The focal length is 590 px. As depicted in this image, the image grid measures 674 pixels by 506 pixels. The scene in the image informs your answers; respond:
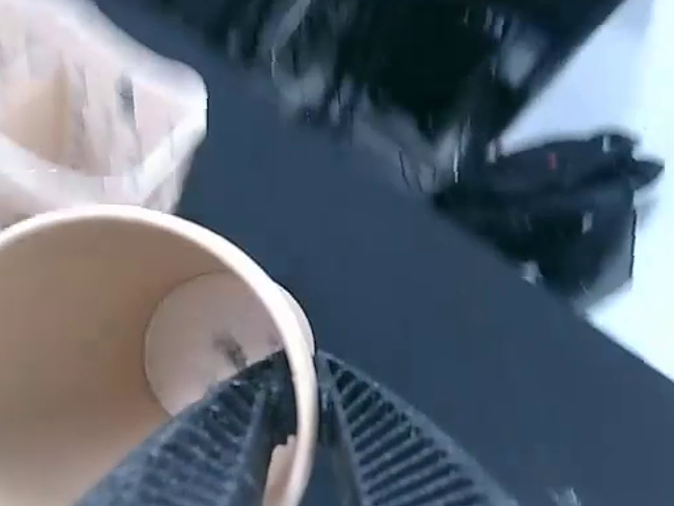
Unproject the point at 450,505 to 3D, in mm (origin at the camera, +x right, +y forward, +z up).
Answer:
(17, 88, -37)

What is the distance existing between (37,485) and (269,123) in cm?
36.8

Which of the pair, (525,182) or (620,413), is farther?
(525,182)

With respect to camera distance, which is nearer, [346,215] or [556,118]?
[346,215]

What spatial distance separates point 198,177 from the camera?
0.425m

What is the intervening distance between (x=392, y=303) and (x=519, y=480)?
141 mm

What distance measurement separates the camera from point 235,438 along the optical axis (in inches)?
3.98

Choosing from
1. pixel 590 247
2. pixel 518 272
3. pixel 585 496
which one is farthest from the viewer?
pixel 590 247

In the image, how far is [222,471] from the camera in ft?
0.308

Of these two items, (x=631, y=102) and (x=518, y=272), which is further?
(x=631, y=102)

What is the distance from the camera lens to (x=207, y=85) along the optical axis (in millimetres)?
477

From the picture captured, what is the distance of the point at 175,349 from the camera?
0.187 meters

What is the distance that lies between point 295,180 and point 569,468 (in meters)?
0.280

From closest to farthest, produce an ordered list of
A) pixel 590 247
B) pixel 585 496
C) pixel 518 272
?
pixel 585 496 → pixel 518 272 → pixel 590 247

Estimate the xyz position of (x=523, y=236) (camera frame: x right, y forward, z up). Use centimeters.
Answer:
(37.9, 120.6, 3.3)

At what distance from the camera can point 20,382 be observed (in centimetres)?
15.3

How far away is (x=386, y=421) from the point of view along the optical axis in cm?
10.6

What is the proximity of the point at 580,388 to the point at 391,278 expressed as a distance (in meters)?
0.161

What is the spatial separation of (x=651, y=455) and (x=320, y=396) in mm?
395

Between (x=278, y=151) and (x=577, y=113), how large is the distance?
1082 millimetres

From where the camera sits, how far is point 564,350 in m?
0.451

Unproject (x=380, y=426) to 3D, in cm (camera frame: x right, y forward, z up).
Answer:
(0.8, 10.5, -3.1)

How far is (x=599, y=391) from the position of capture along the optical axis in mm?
440
